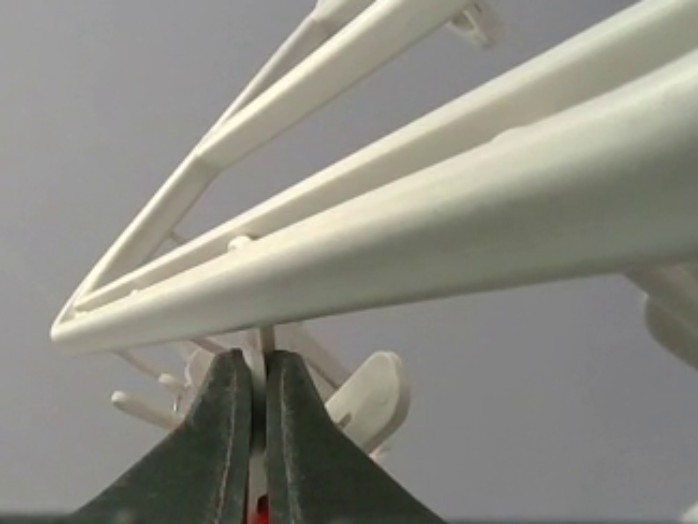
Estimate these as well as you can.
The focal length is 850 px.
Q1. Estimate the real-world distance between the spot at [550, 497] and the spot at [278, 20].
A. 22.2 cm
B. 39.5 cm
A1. B

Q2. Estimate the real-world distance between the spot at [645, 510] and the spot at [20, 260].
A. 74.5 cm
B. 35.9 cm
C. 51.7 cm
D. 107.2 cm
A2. C

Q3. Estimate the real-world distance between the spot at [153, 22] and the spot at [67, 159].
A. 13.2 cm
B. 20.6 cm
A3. A

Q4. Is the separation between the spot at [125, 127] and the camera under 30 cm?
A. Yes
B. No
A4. B

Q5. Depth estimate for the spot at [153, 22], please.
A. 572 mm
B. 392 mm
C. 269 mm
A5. A

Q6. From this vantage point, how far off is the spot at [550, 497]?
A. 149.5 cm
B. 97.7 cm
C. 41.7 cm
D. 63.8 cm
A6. D

